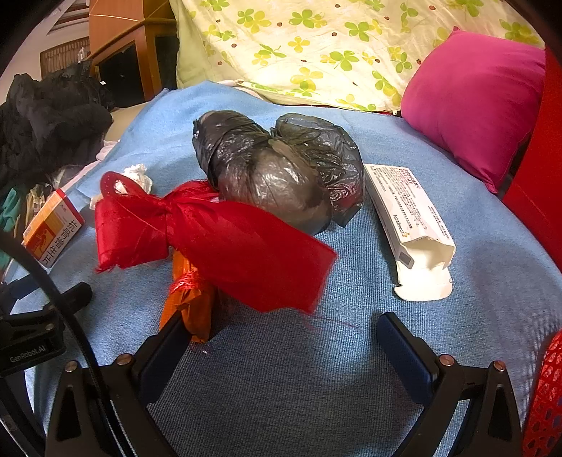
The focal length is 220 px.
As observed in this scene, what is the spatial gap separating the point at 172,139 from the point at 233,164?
35.1 cm

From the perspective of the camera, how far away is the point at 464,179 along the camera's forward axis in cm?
21.7

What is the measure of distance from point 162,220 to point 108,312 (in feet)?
0.286

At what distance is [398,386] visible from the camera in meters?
0.073

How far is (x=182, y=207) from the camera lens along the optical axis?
0.337ft

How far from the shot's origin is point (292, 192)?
0.321 ft

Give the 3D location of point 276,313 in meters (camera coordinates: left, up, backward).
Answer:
(0.002, -0.044, -0.109)

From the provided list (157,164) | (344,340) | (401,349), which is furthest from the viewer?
(157,164)

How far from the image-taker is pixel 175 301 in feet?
0.305

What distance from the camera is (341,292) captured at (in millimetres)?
115

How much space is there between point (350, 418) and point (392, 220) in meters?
0.106

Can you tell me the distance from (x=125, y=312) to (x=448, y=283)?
0.211m

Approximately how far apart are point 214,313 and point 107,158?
50.9 cm

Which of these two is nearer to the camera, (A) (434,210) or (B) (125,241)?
(B) (125,241)

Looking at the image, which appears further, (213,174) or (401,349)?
(213,174)

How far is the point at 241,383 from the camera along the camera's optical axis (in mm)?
83

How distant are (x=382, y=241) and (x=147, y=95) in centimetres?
98.2

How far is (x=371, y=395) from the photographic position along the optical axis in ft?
0.238

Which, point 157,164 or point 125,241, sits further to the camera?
point 157,164

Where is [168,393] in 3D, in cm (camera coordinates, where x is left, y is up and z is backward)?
(5.7, -8.1, -7.7)

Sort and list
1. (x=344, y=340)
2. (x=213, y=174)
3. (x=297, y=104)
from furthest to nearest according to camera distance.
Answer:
(x=297, y=104)
(x=213, y=174)
(x=344, y=340)

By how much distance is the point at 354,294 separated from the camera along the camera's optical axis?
4.47 inches

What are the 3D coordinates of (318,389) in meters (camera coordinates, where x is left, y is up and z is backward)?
(-0.017, -0.071, -0.078)
